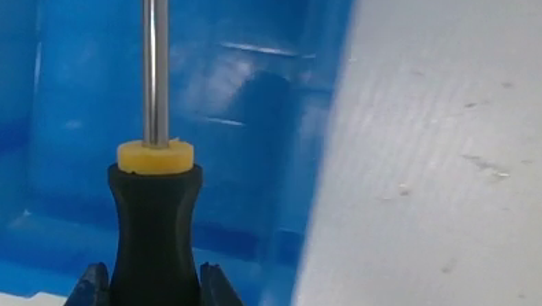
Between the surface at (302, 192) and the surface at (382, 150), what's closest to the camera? Closer: the surface at (302, 192)
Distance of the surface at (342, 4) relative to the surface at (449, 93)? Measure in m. 0.116 m
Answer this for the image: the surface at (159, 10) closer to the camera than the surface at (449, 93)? Yep.
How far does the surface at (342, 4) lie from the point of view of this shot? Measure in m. 0.192 m, roughly.
